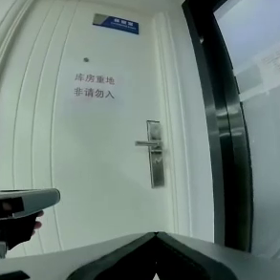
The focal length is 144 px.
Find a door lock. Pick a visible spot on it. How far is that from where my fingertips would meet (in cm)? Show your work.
Where the fingertips would meet: at (147, 229), depth ~ 10.7 cm
Door lock: at (153, 168), depth ~ 69.6 cm
Ahead = object depth - fingertip depth = 69.6 - 10.7 = 58.9 cm
Right of the fingertips ~ -0.7 cm
Down from the fingertips ~ -1.8 cm
Straight-line distance = sqrt(ahead**2 + right**2 + down**2) = sqrt(58.9**2 + (-0.7)**2 + (-1.8)**2) = 58.9 cm
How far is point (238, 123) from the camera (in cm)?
79.0
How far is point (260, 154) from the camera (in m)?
0.69
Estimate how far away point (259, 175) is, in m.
0.70
